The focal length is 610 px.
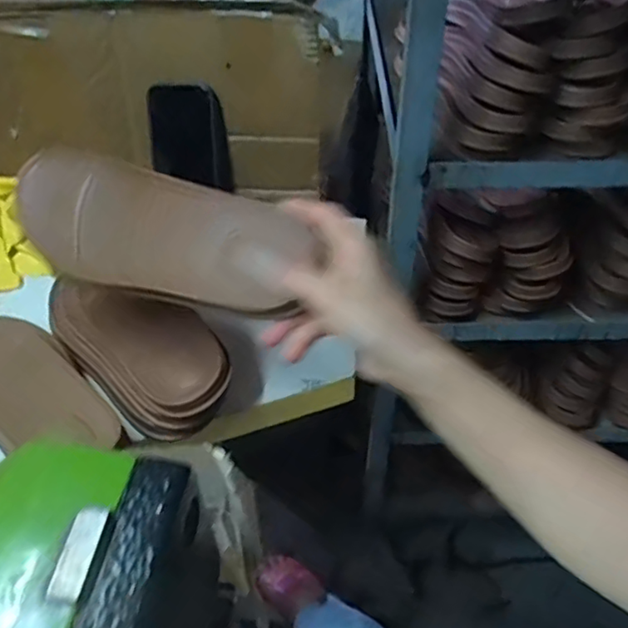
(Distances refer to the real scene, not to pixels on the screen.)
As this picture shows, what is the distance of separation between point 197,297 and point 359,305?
12.2 centimetres

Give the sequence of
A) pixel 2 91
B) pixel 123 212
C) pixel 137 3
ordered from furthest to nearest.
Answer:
1. pixel 2 91
2. pixel 137 3
3. pixel 123 212

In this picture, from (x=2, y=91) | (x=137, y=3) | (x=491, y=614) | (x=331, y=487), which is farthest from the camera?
(x=331, y=487)

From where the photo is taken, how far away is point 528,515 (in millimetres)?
386

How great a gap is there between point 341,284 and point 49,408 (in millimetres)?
276

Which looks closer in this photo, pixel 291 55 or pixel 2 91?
pixel 291 55

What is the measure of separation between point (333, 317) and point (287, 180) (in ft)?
1.391

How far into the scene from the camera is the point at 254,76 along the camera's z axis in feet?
2.292

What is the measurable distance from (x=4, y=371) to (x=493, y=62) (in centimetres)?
54.7

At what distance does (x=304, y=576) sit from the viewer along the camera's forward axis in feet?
3.629

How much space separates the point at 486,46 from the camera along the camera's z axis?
2.053 feet

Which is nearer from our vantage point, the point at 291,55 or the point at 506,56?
the point at 506,56

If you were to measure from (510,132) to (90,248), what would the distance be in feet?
1.418

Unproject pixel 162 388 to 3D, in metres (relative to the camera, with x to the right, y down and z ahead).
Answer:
(-0.127, 0.063, 0.512)

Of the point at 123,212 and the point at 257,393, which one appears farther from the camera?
the point at 257,393

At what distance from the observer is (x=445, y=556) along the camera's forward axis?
125.4 cm

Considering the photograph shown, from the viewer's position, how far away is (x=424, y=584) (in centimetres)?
119.4

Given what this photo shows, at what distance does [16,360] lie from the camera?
55.0 cm

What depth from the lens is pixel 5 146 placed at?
0.803 metres

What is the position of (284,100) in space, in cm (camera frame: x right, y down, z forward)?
(-3.5, -24.7, 71.6)

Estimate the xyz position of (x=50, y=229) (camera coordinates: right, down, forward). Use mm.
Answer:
(-205, -66, 477)

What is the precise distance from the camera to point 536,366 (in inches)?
35.76

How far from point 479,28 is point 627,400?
0.615 meters
